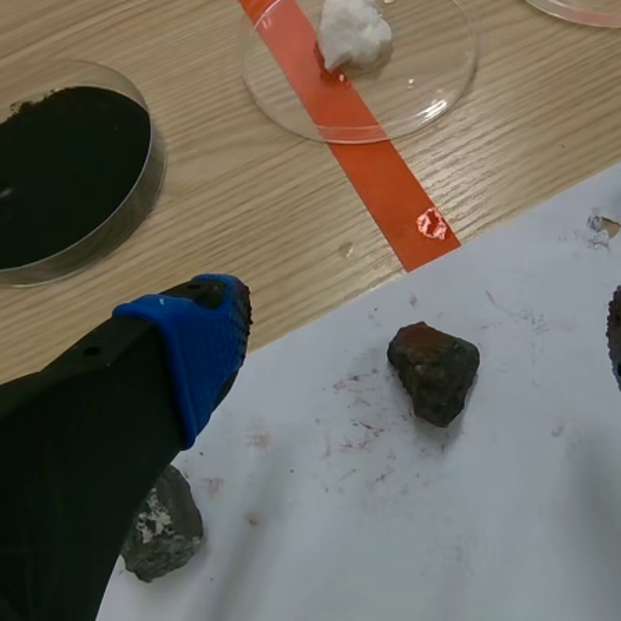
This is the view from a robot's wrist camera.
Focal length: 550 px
**Question:** Would you say the dark brown rock @ column 436, row 364 is wider than 0.01 m?
[a] No [b] Yes
**Answer:** b

**Question:** Estimate the camera's range to the dark brown rock @ column 436, row 364.
[a] 0.21 m [b] 0.14 m
**Answer:** b

**Question:** What's the z-distance of the white paper sheet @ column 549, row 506 from the camera?
[a] 0.32 m [b] 0.10 m [c] 0.14 m [d] 0.21 m
**Answer:** c

